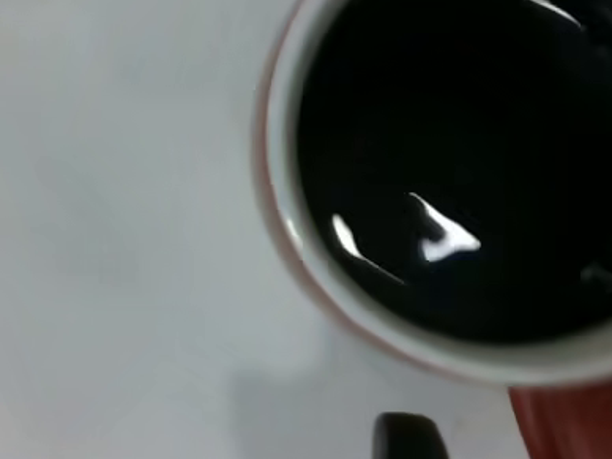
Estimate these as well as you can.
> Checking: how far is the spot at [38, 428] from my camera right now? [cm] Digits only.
27.5
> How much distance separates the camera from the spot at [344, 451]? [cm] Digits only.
27.4
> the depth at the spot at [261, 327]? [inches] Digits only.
10.7
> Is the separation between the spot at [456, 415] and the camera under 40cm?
yes
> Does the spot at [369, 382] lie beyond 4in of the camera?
yes
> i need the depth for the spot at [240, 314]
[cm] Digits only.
27.1
